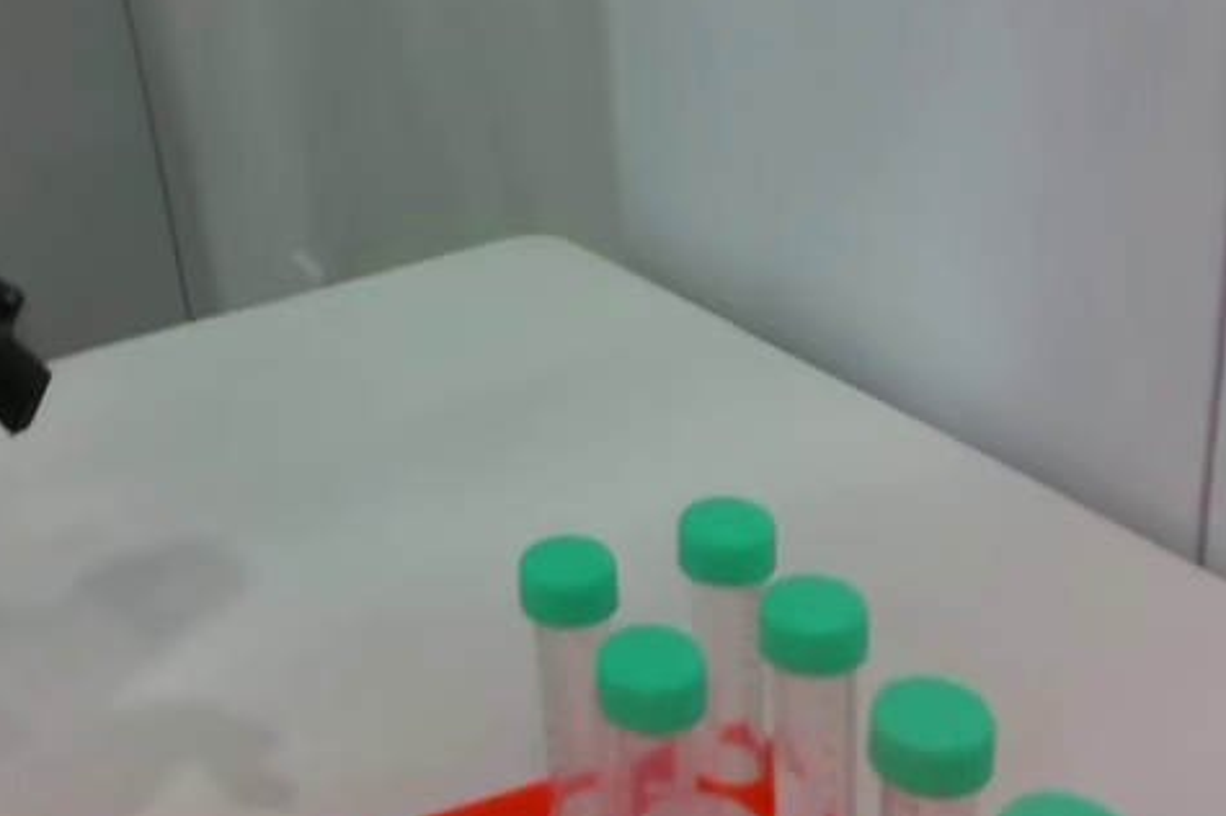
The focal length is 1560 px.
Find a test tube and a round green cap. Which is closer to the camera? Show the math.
Test tube: at (933, 734), depth ≈ 32.7 cm
Round green cap: at (811, 636), depth ≈ 37.3 cm
Depths: 32.7 < 37.3
Closer to the camera: test tube
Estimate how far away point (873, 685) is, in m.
0.52
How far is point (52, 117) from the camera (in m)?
1.86
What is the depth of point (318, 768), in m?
0.50
